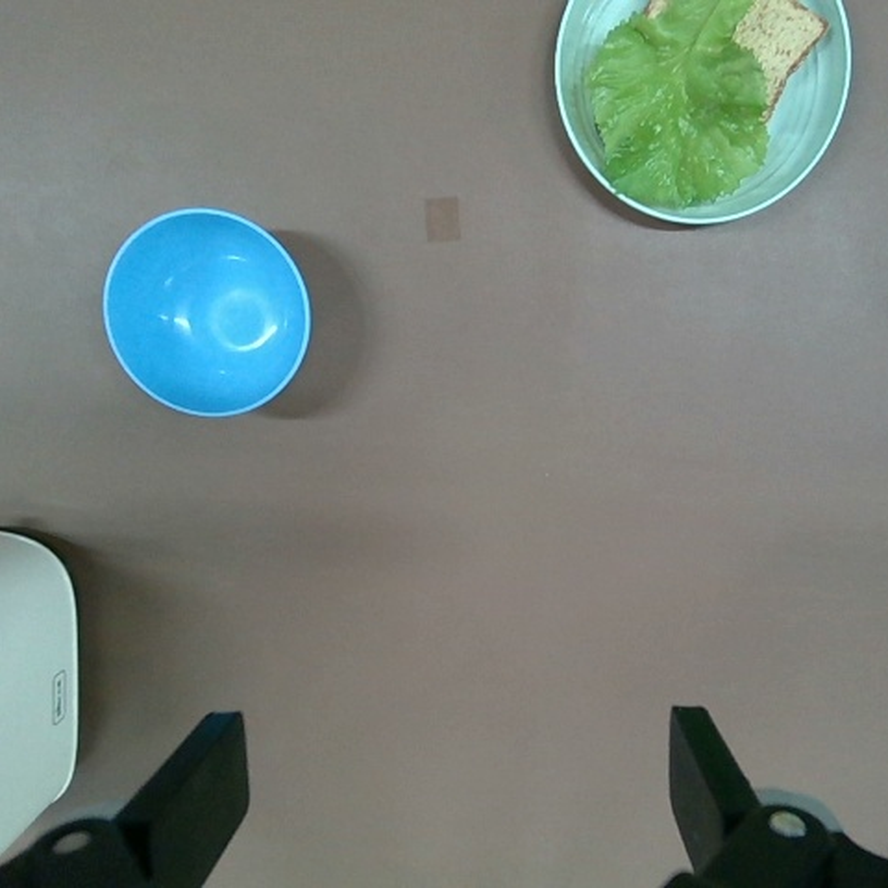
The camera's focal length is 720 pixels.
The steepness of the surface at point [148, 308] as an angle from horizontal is 60°.
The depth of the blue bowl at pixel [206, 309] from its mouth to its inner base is 49 millimetres.
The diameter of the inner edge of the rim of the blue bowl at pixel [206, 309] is 123 millimetres.
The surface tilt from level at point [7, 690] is 90°.
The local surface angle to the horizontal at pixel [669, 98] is 4°.
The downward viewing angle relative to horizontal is 79°.
